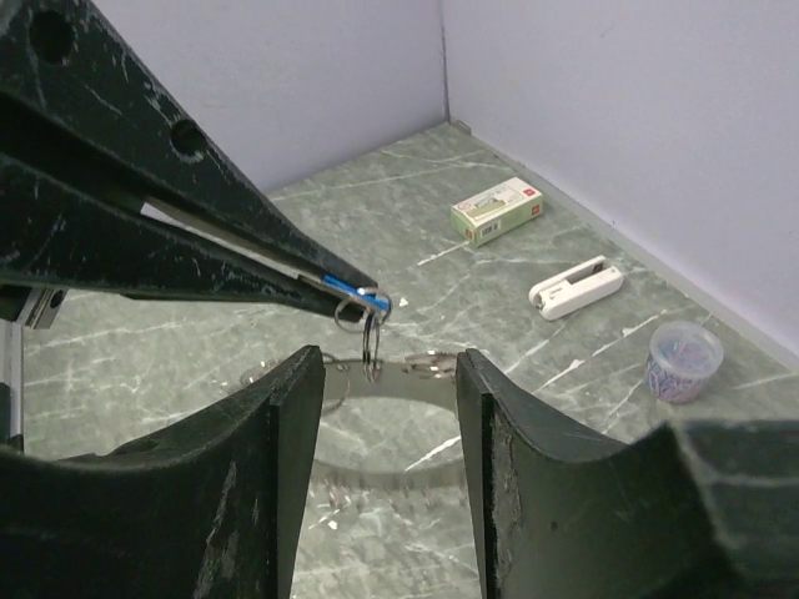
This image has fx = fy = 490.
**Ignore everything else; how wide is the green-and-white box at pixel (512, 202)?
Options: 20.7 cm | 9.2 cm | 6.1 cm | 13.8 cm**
6.1 cm

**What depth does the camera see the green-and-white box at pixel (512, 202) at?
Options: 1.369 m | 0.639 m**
0.639 m

